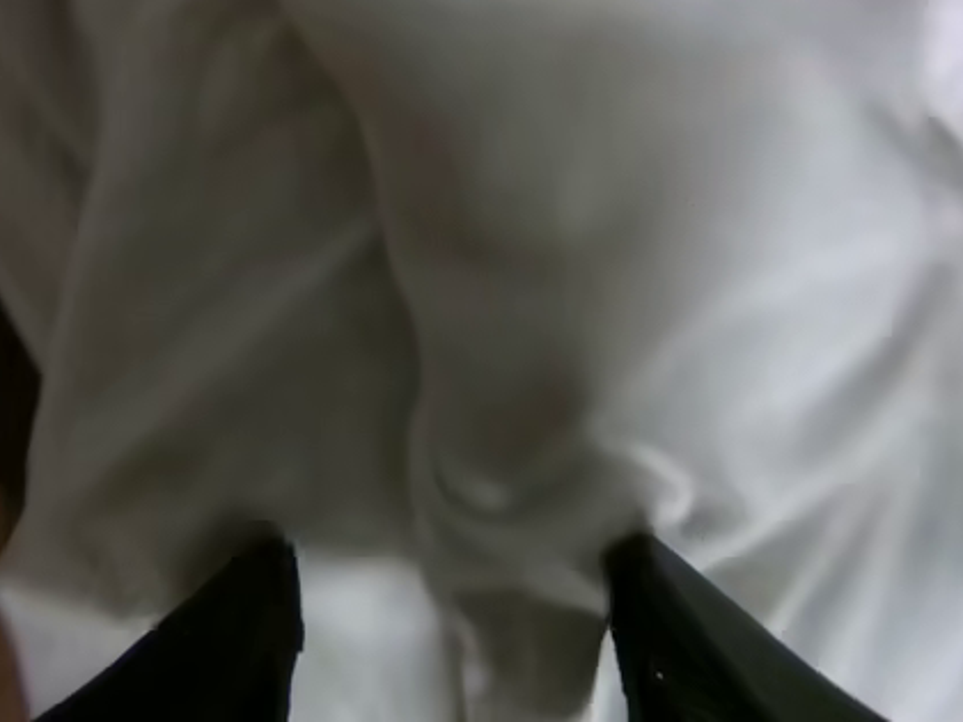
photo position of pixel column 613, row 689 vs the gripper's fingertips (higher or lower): lower
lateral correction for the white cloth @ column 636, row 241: right
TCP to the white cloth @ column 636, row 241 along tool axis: 4.1cm
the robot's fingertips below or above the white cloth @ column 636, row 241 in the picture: below
